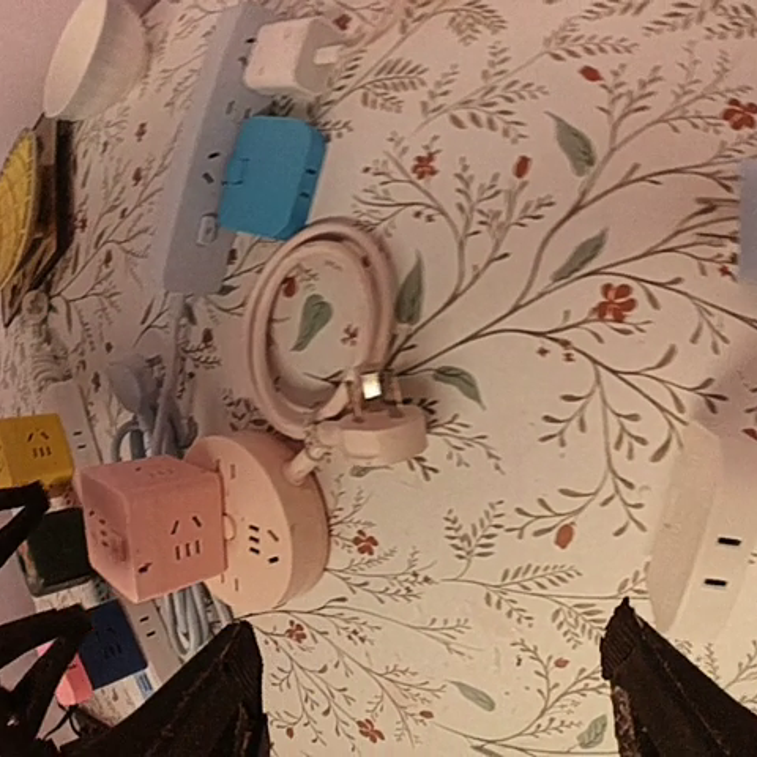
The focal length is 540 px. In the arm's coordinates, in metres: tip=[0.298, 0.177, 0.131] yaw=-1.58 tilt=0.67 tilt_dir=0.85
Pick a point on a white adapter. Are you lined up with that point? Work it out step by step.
White adapter: pixel (705, 535)
Going straight down, the gripper lands at: (594, 500)
Offset right in the image ~ 0.045 m
Offset up in the image ~ 0.006 m (measured parallel to the ground, though from here the point appears below the landing spot)
Image right, in the arm's axes = (cos(yaw), sin(yaw)) = (cos(-1.58), sin(-1.58)) = (-0.009, -1.000)
Image up, in the arm's axes = (-sin(yaw), cos(yaw)) = (1.000, -0.009)
Move = offset right * image right + offset up * image up = 0.045 * (-0.009, -1.000) + 0.006 * (1.000, -0.009) = (0.006, -0.045) m
New position = tip + move = (0.298, 0.177) + (0.006, -0.045) = (0.304, 0.132) m
Distance to move = sqrt(0.006**2 + (-0.045)**2) = 0.045 m
Lined up (within 0.02 m)? 0.045 >= 0.02, so no
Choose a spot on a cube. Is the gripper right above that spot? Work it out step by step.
Cube: pixel (152, 529)
Going straight down, the gripper lands at: (594, 500)
Offset right in the image ~ -0.186 m
Offset up in the image ~ -0.021 m
Image right, in the arm's axes = (cos(yaw), sin(yaw)) = (cos(-1.58), sin(-1.58)) = (-0.009, -1.000)
Image up, in the arm's axes = (-sin(yaw), cos(yaw)) = (1.000, -0.009)
Move = offset right * image right + offset up * image up = -0.186 * (-0.009, -1.000) + (-0.021) * (1.000, -0.009) = (-0.019, 0.186) m
New position = tip + move = (0.298, 0.177) + (-0.019, 0.186) = (0.279, 0.363) m
Distance to move = sqrt((-0.019)**2 + 0.186**2) = 0.187 m
Lined up (within 0.02 m)? 0.187 >= 0.02, so no
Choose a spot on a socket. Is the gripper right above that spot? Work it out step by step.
Socket: pixel (268, 529)
Going straight down, the gripper lands at: (594, 500)
Offset right in the image ~ -0.151 m
Offset up in the image ~ -0.024 m
Image right, in the arm's axes = (cos(yaw), sin(yaw)) = (cos(-1.58), sin(-1.58)) = (-0.009, -1.000)
Image up, in the arm's axes = (-sin(yaw), cos(yaw)) = (1.000, -0.009)
Move = offset right * image right + offset up * image up = -0.151 * (-0.009, -1.000) + (-0.024) * (1.000, -0.009) = (-0.023, 0.151) m
New position = tip + move = (0.298, 0.177) + (-0.023, 0.151) = (0.275, 0.328) m
Distance to move = sqrt((-0.023)**2 + 0.151**2) = 0.153 m
Lined up (within 0.02 m)? 0.153 >= 0.02, so no
